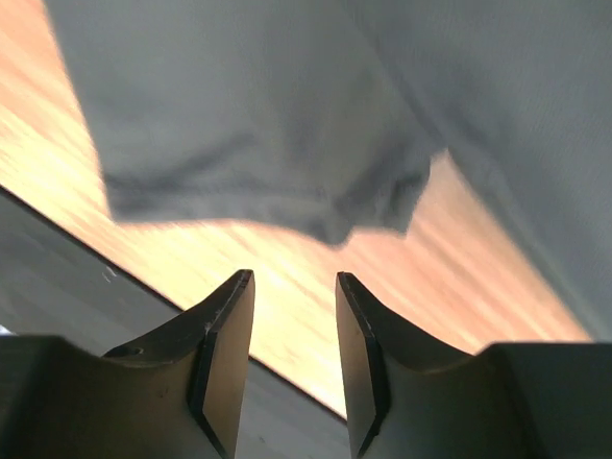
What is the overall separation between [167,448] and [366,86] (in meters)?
0.122

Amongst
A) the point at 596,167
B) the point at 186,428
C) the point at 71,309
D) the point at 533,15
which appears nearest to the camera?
the point at 186,428

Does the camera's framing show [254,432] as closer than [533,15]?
No

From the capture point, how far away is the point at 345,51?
0.444ft

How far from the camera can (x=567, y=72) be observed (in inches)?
5.06

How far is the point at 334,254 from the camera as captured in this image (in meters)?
0.186

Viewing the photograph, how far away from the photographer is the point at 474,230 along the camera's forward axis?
16.7cm

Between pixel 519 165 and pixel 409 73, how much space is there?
5.3cm

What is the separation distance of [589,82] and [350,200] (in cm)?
8.8

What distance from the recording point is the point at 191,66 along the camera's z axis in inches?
5.77

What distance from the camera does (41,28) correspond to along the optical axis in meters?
0.147

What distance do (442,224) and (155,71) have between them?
0.415 feet

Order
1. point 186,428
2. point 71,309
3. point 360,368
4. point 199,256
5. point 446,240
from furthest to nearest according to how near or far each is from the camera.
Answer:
point 71,309 > point 199,256 > point 446,240 > point 360,368 > point 186,428

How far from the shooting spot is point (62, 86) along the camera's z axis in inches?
6.27

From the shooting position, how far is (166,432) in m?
0.060

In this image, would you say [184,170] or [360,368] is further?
[184,170]

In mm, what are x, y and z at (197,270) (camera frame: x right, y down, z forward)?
(-55, 21, 207)

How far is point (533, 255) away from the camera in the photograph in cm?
16.9

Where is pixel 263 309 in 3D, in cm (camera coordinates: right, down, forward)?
(-2.3, 4.2, 21.6)

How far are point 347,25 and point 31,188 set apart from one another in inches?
6.51

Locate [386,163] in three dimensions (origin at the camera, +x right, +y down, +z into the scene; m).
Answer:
(0.031, -0.025, 0.156)

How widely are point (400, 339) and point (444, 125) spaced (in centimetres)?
9.0

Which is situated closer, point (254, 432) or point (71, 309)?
point (71, 309)
